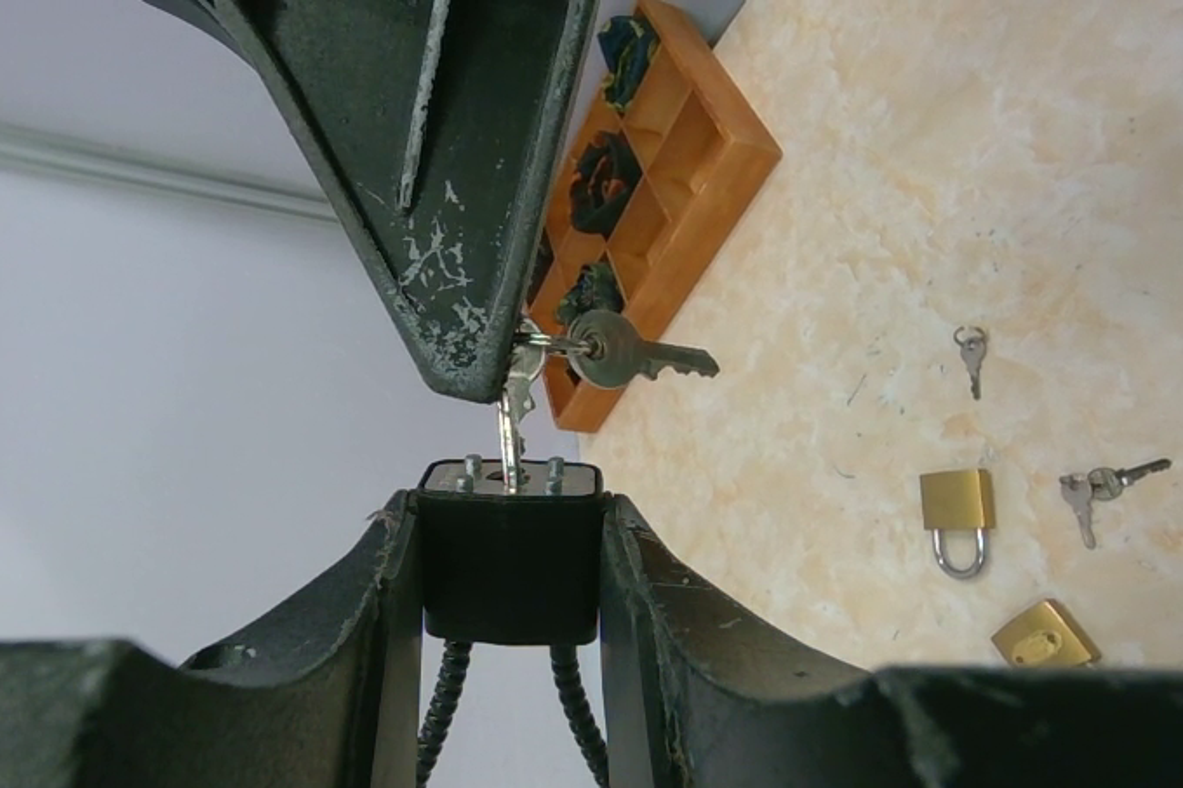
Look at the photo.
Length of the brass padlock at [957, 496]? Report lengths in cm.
5.8cm
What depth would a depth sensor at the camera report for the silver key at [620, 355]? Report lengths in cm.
14.8cm
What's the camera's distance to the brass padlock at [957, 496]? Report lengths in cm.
39.8cm
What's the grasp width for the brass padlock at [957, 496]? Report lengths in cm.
3.4cm
